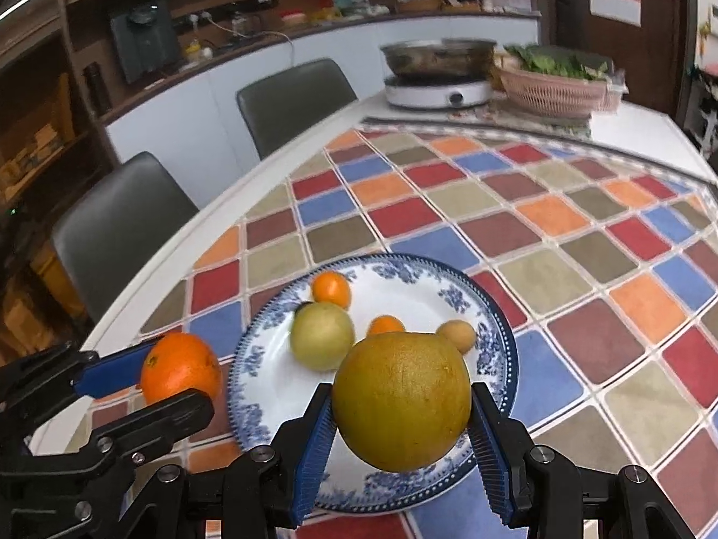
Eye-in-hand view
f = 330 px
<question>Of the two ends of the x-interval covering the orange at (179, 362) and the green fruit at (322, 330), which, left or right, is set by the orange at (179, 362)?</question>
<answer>left</answer>
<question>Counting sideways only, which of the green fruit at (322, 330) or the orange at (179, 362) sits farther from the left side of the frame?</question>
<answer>the green fruit</answer>
